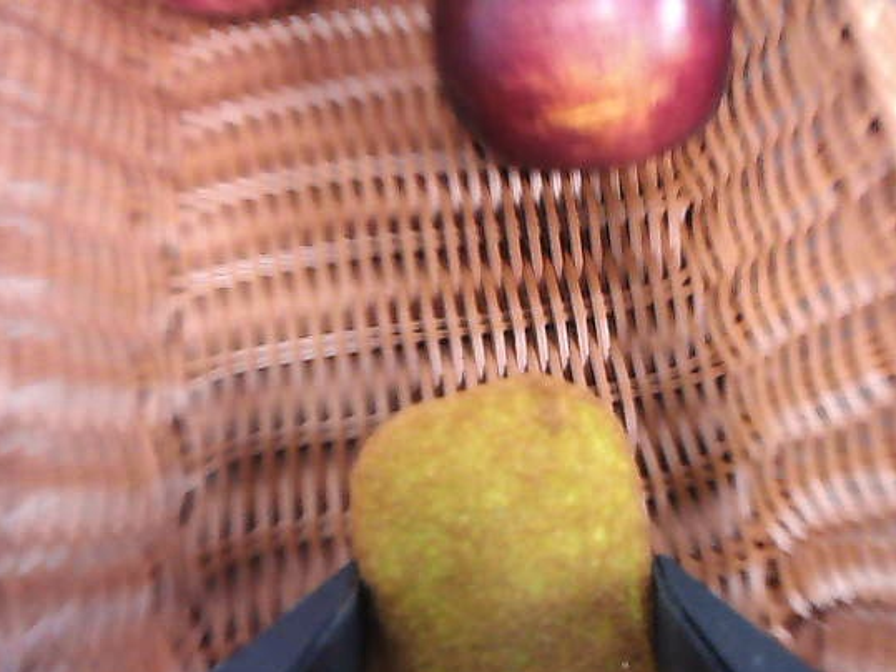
Query: Will a move to the left bring the gripper farther from the dark red fruit located at 584,67? Return a boolean.
Result: true
Query: Gripper fingertips to the golden oval fruit, straight line: at most 0.9cm? Return a boolean.
Result: false
Query: If the golden oval fruit were slid to the dark red fruit located at 584,67, which way would it move in the image, down or up?
Result: up
